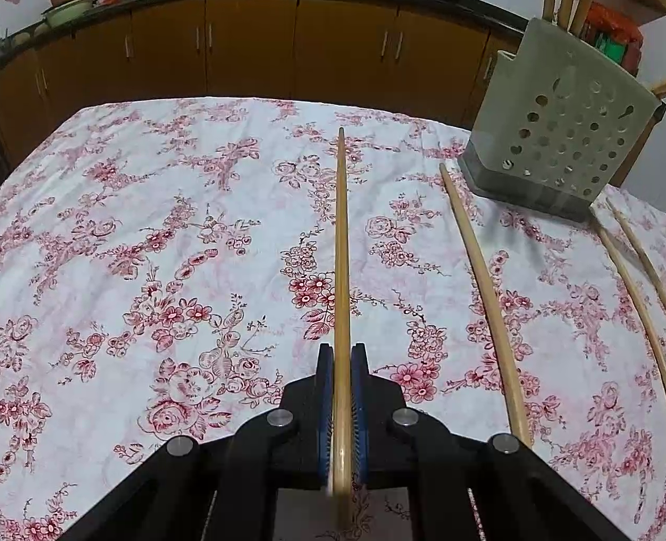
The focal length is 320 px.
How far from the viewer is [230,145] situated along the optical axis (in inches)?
8.92

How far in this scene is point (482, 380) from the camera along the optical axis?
13.0 cm

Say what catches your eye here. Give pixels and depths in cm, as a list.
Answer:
- long wooden chopstick [341, 248]: 16.6 cm
- grey-green perforated utensil holder [561, 143]: 17.9 cm

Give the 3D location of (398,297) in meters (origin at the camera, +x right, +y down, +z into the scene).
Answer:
(0.032, 0.013, 0.155)

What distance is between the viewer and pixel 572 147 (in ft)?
0.589

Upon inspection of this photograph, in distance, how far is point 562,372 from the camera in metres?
0.134

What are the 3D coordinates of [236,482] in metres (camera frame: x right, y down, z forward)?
(-0.020, 0.042, 0.053)

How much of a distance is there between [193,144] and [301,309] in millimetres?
171

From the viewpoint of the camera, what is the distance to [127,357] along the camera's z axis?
11.6cm

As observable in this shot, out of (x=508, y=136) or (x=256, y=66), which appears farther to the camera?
(x=256, y=66)

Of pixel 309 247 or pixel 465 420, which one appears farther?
pixel 309 247

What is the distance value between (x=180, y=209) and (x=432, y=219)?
156 mm

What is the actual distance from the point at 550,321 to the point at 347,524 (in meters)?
0.151

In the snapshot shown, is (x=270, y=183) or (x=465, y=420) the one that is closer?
(x=465, y=420)

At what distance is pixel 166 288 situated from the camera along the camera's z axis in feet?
0.464

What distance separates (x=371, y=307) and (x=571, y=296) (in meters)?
0.139

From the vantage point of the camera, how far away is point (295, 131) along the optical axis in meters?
0.248

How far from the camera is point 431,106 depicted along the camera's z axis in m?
1.213
